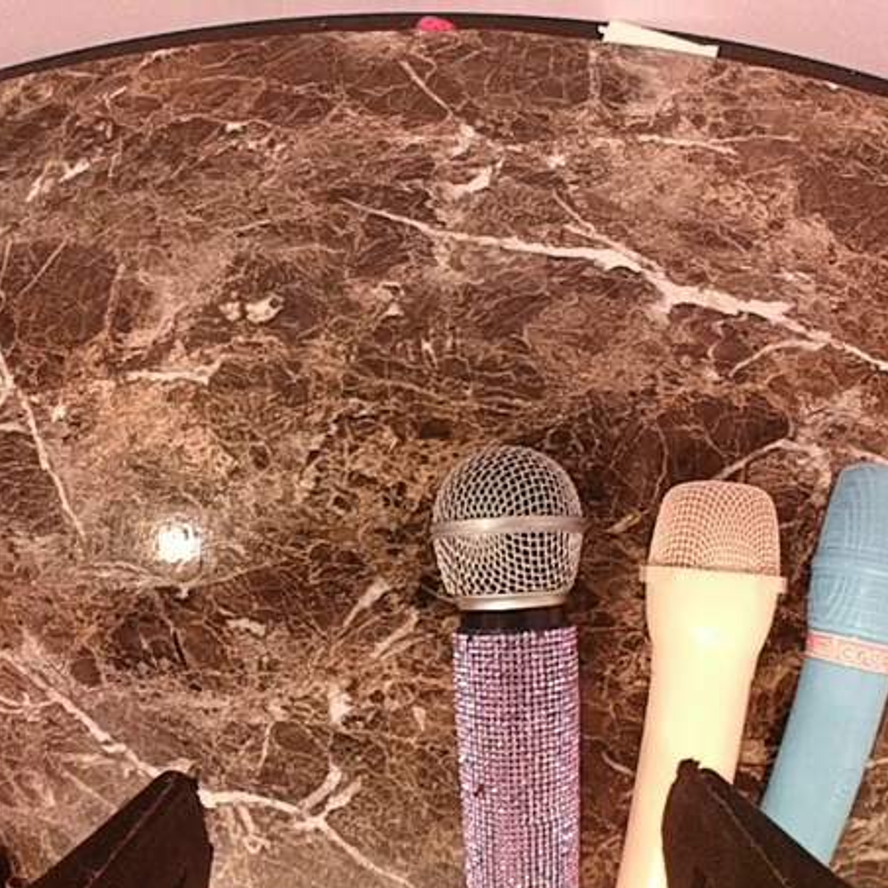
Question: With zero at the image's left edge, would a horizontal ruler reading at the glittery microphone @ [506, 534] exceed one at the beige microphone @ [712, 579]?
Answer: no

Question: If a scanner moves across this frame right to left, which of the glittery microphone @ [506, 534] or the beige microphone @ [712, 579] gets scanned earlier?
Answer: the beige microphone

